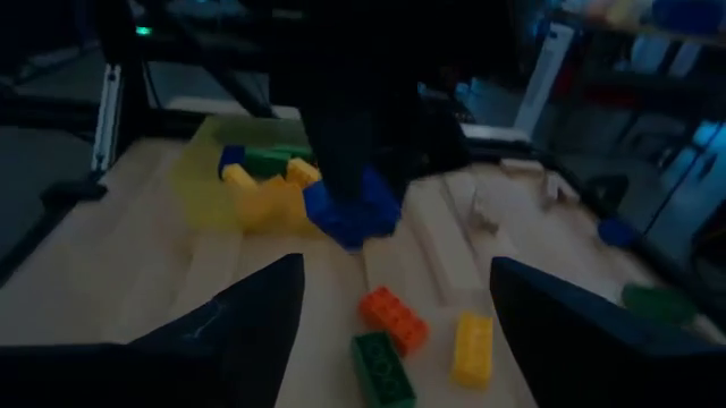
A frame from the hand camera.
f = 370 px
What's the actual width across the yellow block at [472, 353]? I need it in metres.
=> 0.032
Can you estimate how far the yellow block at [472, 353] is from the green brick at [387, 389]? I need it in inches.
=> 3.4
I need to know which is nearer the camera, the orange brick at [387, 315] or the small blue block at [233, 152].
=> orange brick
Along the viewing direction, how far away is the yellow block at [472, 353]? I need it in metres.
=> 0.318
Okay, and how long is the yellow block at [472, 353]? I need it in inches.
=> 2.5
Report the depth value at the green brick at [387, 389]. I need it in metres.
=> 0.278
